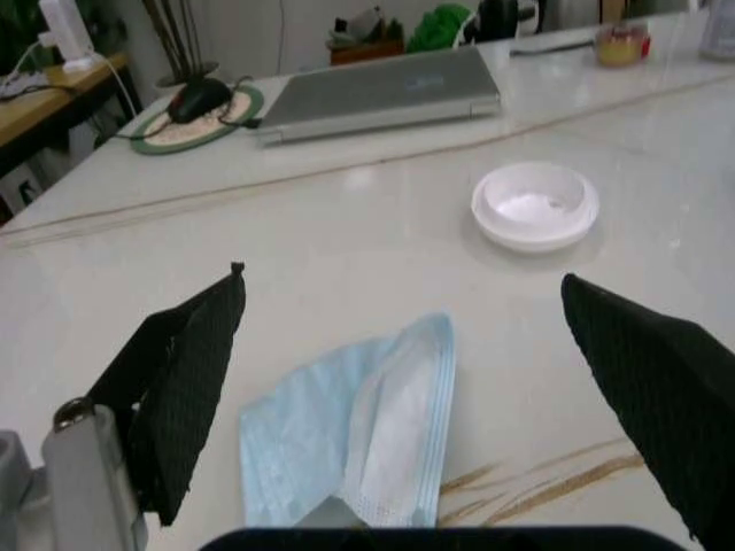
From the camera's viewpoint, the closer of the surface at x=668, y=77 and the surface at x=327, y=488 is the surface at x=327, y=488.
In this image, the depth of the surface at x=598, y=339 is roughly 10 cm.
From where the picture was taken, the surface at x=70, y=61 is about 121 cm away.
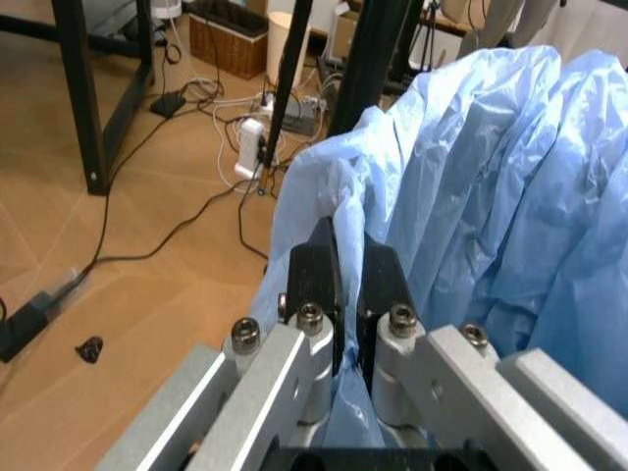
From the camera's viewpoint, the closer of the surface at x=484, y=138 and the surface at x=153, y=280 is the surface at x=484, y=138.
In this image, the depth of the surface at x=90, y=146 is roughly 93 cm.
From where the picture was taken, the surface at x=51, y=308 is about 74 cm away.
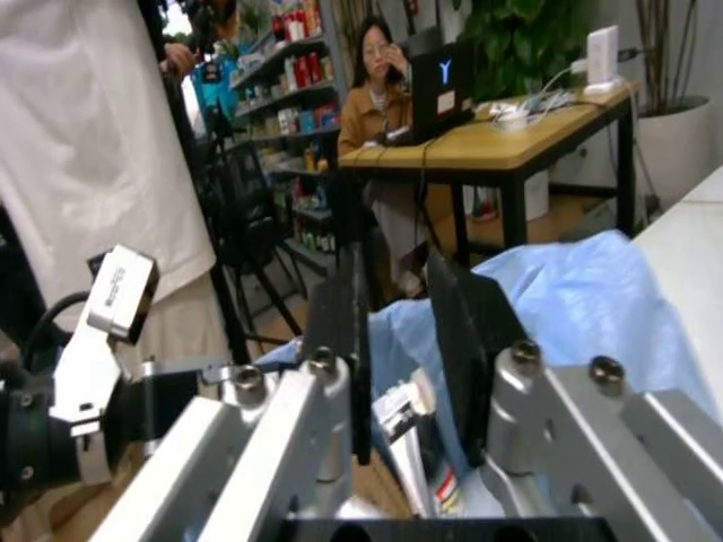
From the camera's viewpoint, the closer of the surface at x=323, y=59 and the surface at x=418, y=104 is the surface at x=418, y=104.
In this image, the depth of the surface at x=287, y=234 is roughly 285 cm.
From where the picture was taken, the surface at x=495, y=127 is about 133 cm away.
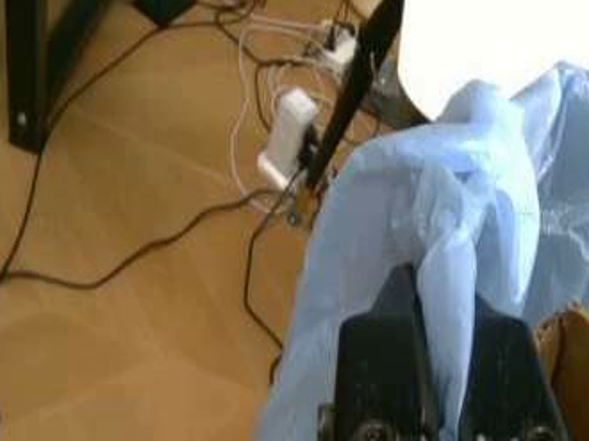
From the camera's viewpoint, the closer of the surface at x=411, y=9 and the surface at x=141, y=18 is the surface at x=411, y=9.
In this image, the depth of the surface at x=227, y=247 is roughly 123 cm.
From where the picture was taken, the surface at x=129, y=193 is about 123 cm away.
